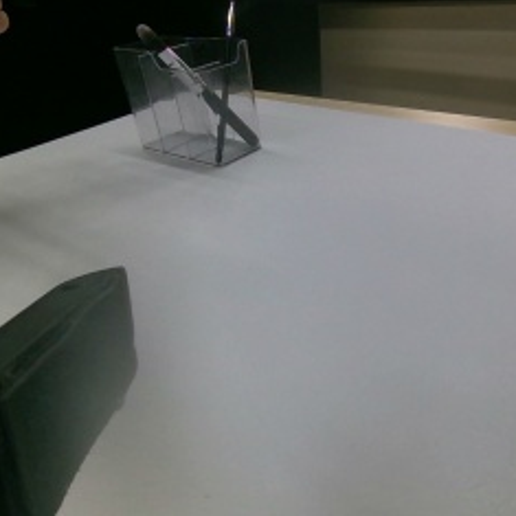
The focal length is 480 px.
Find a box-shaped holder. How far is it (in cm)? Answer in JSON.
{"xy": [189, 84], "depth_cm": 40.7}
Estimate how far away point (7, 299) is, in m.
0.29
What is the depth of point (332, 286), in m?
0.27
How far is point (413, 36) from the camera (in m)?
1.52
